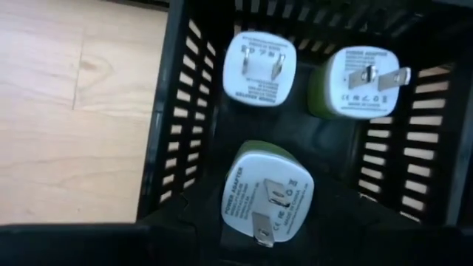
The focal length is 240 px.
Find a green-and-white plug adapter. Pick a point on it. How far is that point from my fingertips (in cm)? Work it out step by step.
Where the fingertips would meet: at (260, 174), depth ≈ 10.9 cm
Green-and-white plug adapter: at (355, 84), depth ≈ 9.8 cm
Ahead = object depth − fingertip depth = 9.8 − 10.9 = -1.1 cm
Right of the fingertips ≈ 3.8 cm
Down from the fingertips ≈ -3.9 cm
Straight-line distance = √(ahead² + right² + down²) = √((-1.1)² + 3.8² + (-3.9)²) = 5.6 cm
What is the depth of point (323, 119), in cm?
13.6
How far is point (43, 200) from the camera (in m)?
0.142
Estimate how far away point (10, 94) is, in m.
0.140
